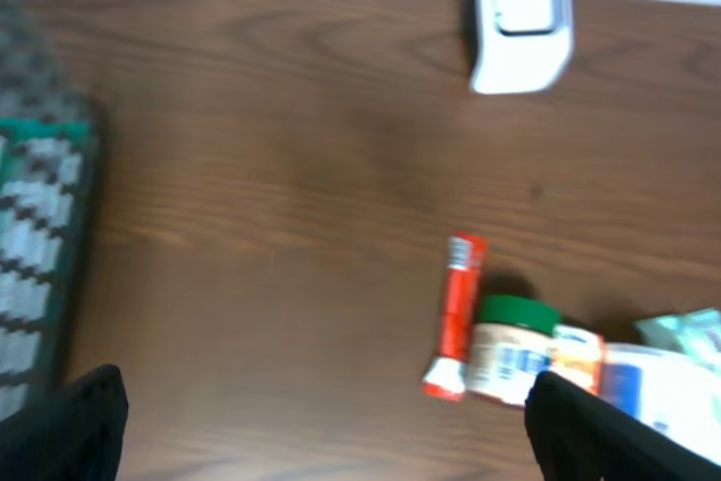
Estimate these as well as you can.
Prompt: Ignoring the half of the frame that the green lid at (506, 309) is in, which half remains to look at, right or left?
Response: left

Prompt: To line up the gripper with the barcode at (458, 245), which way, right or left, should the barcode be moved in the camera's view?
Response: left

